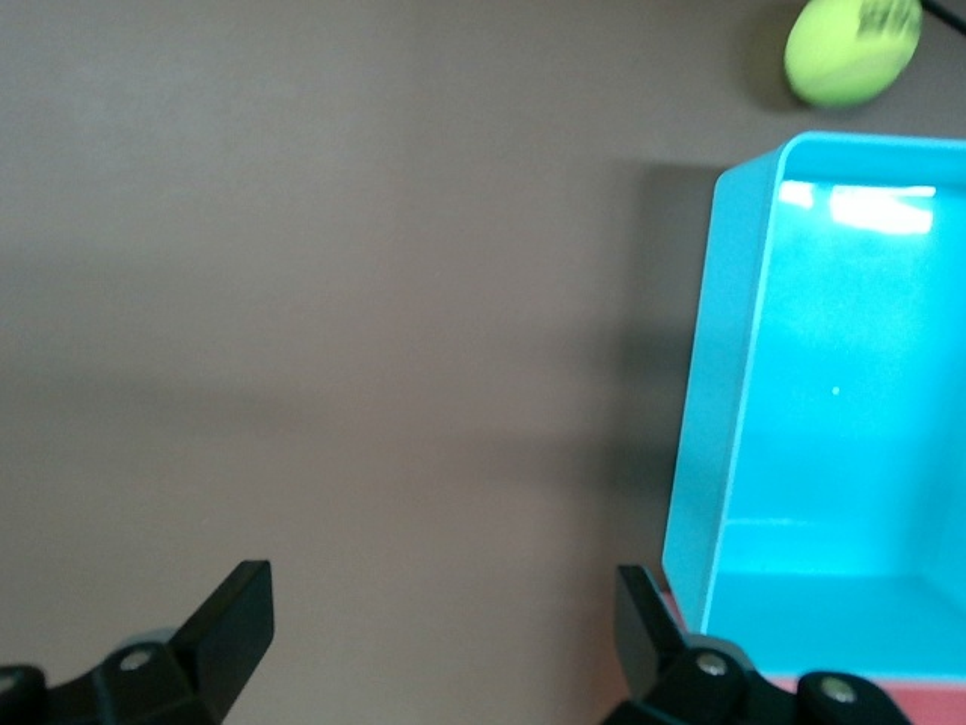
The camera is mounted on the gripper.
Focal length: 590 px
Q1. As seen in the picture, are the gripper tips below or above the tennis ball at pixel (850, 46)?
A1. below

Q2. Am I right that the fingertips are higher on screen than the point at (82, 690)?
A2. yes

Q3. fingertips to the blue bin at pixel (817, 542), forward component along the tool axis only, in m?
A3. about 0.276 metres

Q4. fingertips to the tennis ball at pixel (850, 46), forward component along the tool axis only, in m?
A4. about 0.178 metres

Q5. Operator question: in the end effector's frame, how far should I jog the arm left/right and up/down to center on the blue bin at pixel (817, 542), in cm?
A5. right 27.2 centimetres and down 11.3 centimetres

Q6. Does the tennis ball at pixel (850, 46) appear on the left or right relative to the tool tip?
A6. right

